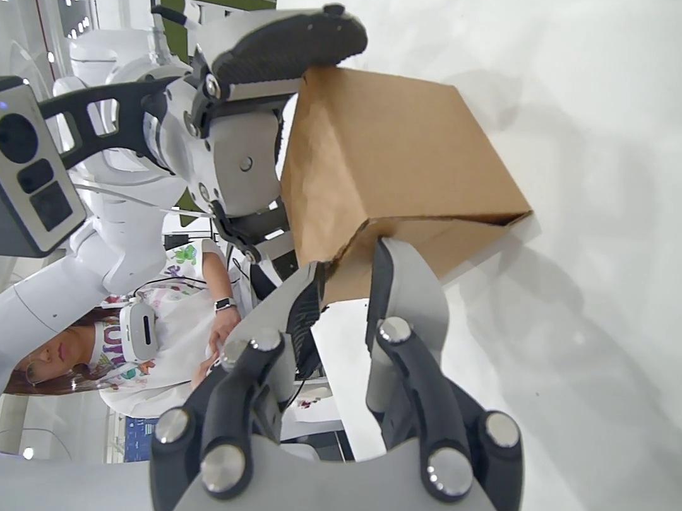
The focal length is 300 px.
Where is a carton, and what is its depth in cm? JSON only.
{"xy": [385, 154], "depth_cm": 11.7}
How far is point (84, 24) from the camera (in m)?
3.989
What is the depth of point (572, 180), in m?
0.113
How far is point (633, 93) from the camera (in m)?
0.092
